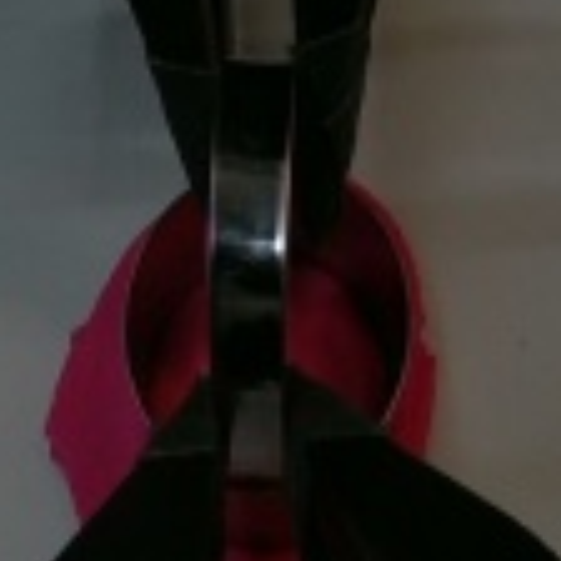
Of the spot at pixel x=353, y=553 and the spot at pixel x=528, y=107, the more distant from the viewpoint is the spot at pixel x=528, y=107.
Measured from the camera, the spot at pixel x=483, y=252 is 184 millimeters away.
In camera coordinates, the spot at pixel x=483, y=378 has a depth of 174 millimeters.
